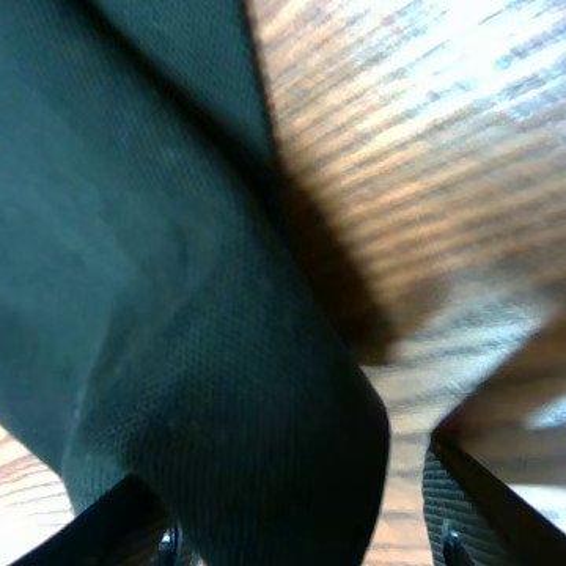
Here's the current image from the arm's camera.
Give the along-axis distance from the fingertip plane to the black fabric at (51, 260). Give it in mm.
37 millimetres
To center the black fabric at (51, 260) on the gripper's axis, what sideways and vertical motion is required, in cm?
left by 6.0 centimetres, up by 2.7 centimetres
